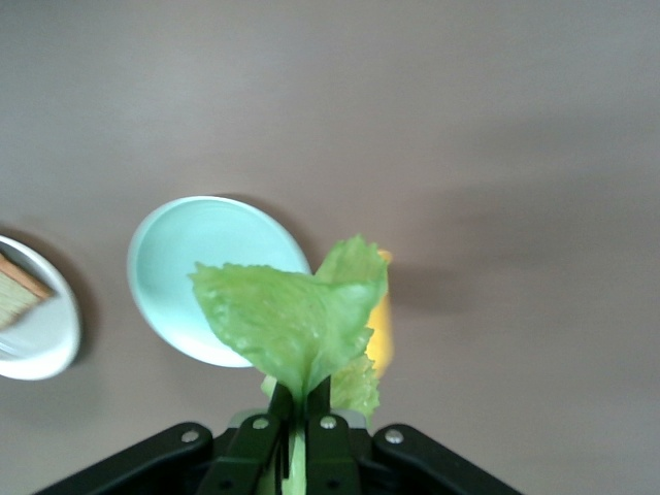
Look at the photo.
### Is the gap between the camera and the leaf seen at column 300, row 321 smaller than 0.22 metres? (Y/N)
Y

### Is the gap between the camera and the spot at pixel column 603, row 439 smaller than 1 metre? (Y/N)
Y

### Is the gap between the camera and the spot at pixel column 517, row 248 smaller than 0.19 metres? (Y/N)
N

